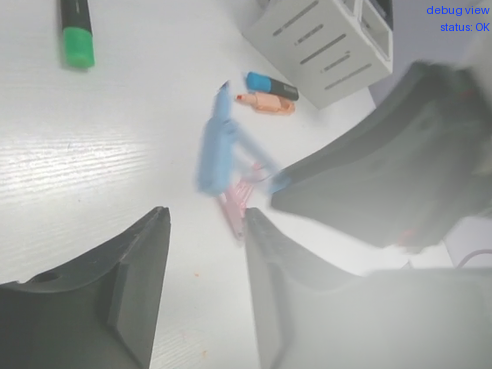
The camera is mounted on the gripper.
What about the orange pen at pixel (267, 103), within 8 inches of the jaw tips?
No
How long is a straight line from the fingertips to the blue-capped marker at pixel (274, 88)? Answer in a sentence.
The blue-capped marker at pixel (274, 88) is 14.9 inches away.
